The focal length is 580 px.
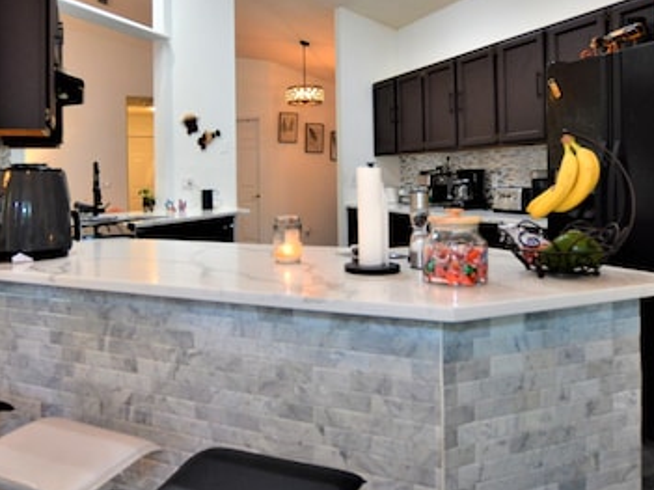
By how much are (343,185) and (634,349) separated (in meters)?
4.62

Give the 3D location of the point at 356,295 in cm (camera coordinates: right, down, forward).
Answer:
(6, 11, 129)

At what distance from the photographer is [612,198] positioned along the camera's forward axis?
2.73 m

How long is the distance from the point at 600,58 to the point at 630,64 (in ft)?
0.53

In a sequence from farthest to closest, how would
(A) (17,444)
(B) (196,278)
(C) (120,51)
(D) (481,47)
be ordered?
(C) (120,51), (D) (481,47), (B) (196,278), (A) (17,444)

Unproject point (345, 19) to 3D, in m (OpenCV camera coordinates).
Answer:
(0.18, -2.37, 5.94)

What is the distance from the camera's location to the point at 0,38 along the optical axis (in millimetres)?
2059

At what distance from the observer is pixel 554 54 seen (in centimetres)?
414

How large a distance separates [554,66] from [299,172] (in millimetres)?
5859

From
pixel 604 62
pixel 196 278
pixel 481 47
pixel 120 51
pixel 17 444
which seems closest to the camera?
pixel 17 444

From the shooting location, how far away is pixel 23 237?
73.3 inches

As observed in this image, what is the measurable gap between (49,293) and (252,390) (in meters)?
0.75

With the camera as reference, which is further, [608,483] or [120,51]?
[120,51]

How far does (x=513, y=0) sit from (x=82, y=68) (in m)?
5.43

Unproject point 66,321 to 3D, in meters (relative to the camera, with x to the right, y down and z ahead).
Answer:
(-0.80, 0.23, 1.70)

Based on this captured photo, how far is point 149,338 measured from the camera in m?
1.59

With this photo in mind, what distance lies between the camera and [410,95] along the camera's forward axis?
573cm

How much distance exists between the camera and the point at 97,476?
3.83ft

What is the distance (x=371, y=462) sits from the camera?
1.38 metres

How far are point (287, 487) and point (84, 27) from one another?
750 cm

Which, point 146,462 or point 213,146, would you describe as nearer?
point 146,462

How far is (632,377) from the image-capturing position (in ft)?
5.22

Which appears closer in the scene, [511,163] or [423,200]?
[423,200]
